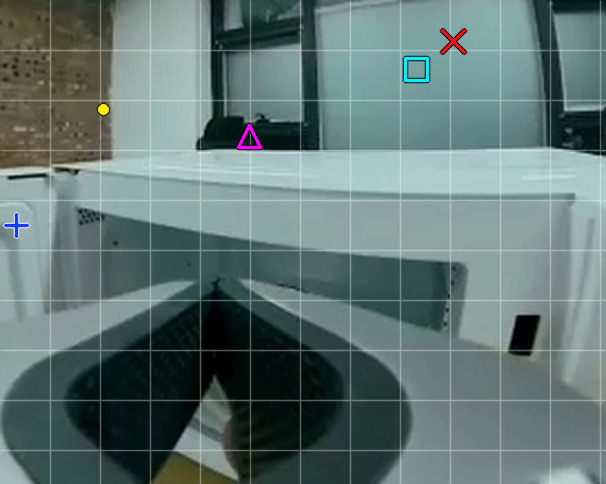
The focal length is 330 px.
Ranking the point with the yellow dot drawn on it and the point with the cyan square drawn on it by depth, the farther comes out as the point with the yellow dot drawn on it.
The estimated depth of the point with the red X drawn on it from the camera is 2.1 m.
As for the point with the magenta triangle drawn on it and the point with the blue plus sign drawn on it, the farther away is the point with the magenta triangle drawn on it.
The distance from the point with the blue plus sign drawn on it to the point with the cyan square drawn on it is 2.6 m.
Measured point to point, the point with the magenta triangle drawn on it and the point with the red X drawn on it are 1.6 m apart.
